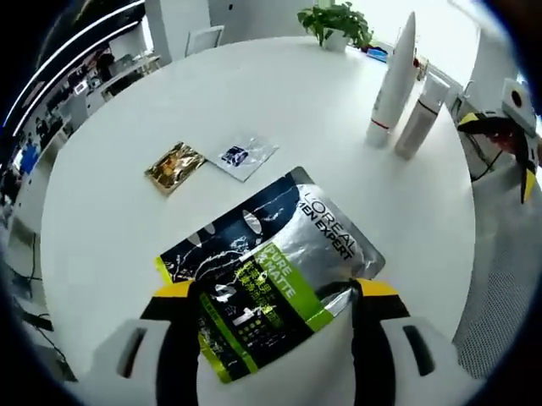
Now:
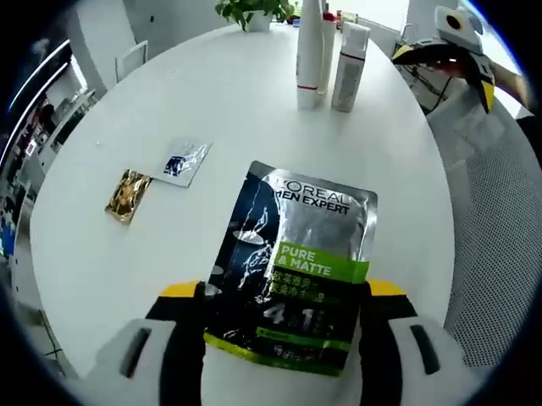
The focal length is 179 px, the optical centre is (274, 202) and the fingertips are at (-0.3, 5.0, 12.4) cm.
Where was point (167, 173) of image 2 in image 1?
[224, 161]
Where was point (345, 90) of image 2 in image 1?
[412, 138]
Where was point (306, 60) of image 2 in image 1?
[388, 99]
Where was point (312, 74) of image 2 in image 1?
[389, 114]
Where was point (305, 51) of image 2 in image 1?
[390, 89]
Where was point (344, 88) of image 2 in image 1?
[411, 136]
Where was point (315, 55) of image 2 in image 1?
[396, 96]
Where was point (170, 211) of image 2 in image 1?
[216, 199]
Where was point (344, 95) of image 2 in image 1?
[409, 142]
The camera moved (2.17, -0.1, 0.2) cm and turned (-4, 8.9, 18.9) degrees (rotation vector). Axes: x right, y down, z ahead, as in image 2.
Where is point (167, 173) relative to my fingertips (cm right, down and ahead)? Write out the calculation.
Match in image 1: (224, 161)
Lens distortion: too large to triangulate
Depth ≈ 16.8 cm
Right of the camera ≈ -11.7 cm
Down from the camera ≈ -3.1 cm
Offset = (right, down, depth) - fingertips = (-11.7, -3.1, 16.8) - (-0.3, 5.0, 12.4) = (-11.4, -8.1, 4.4) cm
Between the fingers? no
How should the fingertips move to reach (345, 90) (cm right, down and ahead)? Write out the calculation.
Match in image 1: (412, 138)
Lens distortion: too large to triangulate
Depth ≈ 17.5 cm
Right of the camera ≈ 8.8 cm
Down from the camera ≈ -13.8 cm
Offset = (right, down, depth) - fingertips = (8.8, -13.8, 17.5) - (-0.3, 5.0, 12.4) = (9.1, -18.8, 5.1) cm
Between the fingers? no
